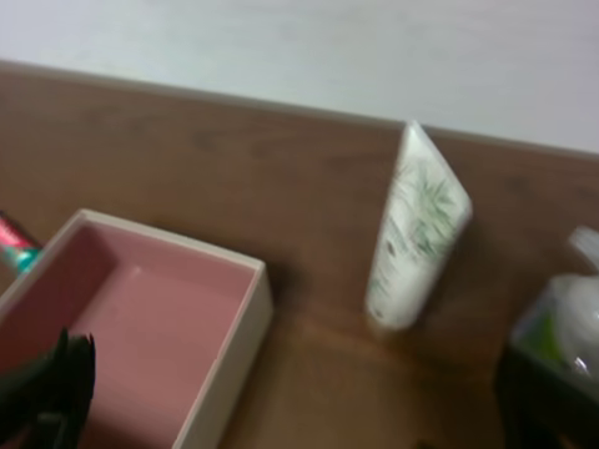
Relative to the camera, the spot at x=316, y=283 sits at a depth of 420 millimeters.
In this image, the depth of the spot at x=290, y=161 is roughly 535 millimeters.
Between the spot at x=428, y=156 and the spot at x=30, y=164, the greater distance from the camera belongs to the spot at x=30, y=164.
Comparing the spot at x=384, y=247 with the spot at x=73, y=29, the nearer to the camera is the spot at x=384, y=247.
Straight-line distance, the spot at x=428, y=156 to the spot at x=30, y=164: 558 millimeters.
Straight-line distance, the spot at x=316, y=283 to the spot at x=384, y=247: 134 millimeters.
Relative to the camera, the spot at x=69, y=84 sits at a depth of 681 millimeters.
